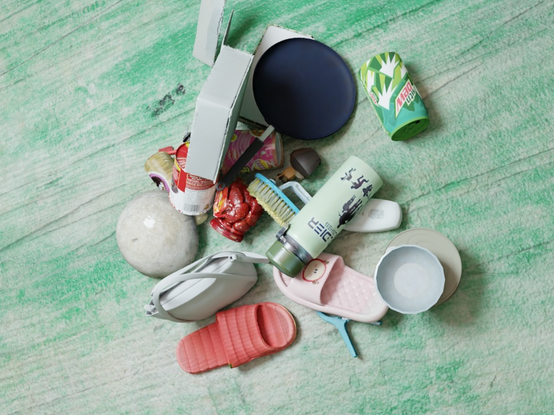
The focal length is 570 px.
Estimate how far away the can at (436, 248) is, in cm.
94.2
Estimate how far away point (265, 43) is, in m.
1.10
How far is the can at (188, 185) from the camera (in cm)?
105.4
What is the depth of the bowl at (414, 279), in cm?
88.8
